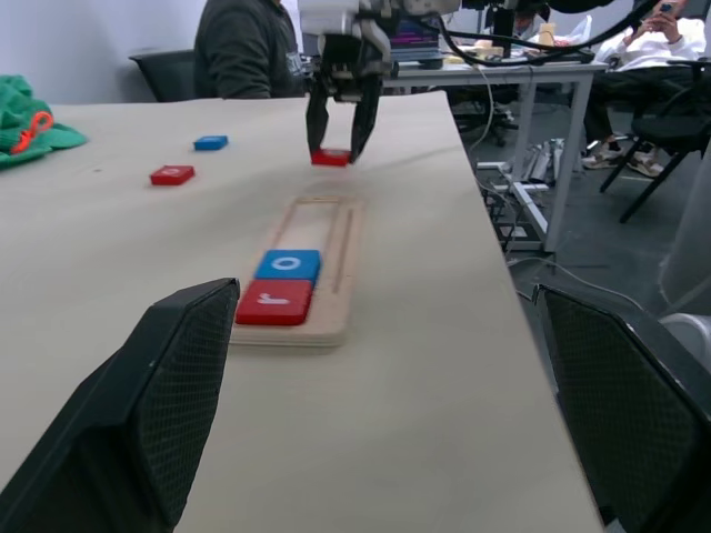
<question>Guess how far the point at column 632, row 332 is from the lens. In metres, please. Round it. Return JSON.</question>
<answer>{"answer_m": 0.07}</answer>
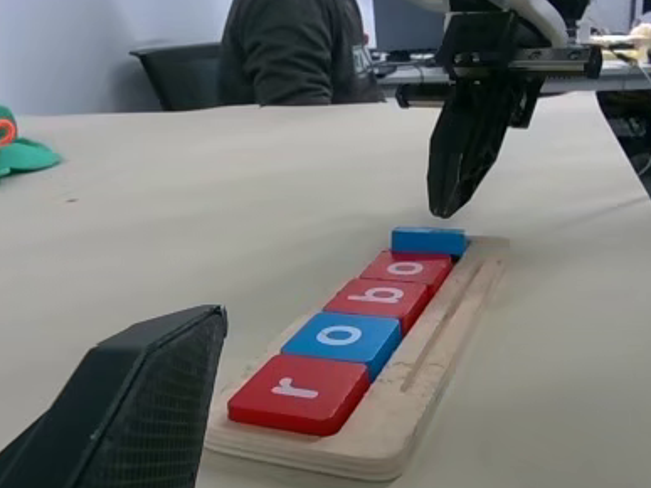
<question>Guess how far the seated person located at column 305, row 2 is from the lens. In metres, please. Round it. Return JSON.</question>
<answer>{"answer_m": 0.97}</answer>
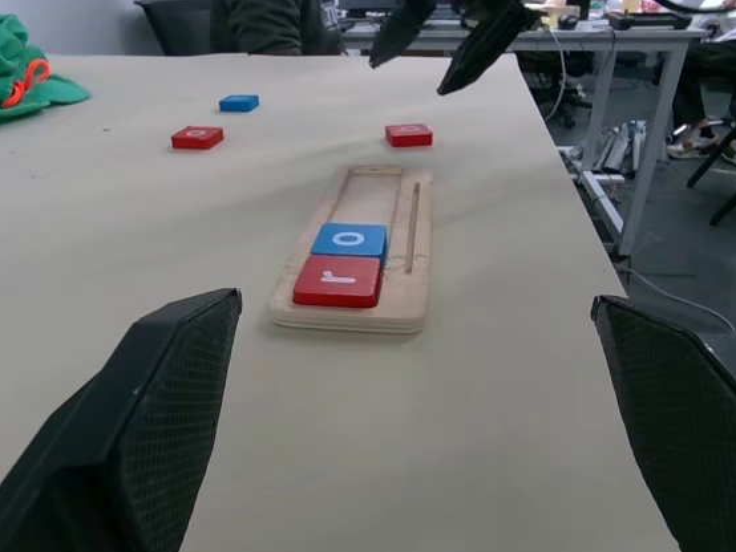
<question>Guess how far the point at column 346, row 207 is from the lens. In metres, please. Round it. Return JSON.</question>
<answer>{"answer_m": 0.28}</answer>
